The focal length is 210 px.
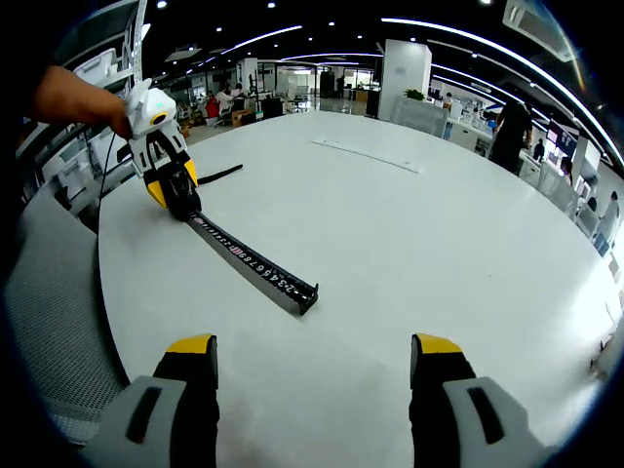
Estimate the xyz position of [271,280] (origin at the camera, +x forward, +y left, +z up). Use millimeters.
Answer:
(185, 41, -36)

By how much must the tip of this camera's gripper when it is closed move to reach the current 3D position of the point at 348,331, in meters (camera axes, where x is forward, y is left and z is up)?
(0.038, -0.024, -0.016)

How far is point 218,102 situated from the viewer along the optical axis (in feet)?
11.939

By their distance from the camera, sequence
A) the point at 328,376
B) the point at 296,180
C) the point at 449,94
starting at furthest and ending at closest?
1. the point at 449,94
2. the point at 296,180
3. the point at 328,376

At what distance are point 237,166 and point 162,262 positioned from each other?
259mm

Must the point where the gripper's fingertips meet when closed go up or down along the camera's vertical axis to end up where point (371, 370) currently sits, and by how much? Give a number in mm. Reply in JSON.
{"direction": "down", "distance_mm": 42}

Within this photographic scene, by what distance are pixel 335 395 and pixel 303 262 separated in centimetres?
13.7

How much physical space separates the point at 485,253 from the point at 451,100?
20.649 feet

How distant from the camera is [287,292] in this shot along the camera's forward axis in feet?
0.574

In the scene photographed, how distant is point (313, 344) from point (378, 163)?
16.00 inches

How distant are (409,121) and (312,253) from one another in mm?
1607

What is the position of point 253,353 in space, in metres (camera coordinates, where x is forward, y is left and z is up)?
(0.147, 0.052, -0.093)

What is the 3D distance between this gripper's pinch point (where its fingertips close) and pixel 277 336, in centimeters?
5.3

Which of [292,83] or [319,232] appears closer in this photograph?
[319,232]

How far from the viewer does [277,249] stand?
9.18 inches

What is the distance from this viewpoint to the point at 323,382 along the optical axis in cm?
13.1

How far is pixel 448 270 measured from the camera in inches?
8.27

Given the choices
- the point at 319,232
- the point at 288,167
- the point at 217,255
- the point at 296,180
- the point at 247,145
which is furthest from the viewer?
the point at 247,145

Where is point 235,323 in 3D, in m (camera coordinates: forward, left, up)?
(0.165, 0.072, -0.074)

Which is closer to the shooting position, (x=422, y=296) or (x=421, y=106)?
(x=422, y=296)

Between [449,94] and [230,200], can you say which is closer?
[230,200]

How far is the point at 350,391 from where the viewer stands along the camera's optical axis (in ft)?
0.411

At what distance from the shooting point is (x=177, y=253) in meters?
0.225

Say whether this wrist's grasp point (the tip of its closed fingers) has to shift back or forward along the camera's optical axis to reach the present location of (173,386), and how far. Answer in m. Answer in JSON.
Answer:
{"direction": "back", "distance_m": 0.078}

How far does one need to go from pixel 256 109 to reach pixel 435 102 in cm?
463.0

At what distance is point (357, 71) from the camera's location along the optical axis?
4.374 metres

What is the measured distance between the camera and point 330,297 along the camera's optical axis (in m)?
0.189
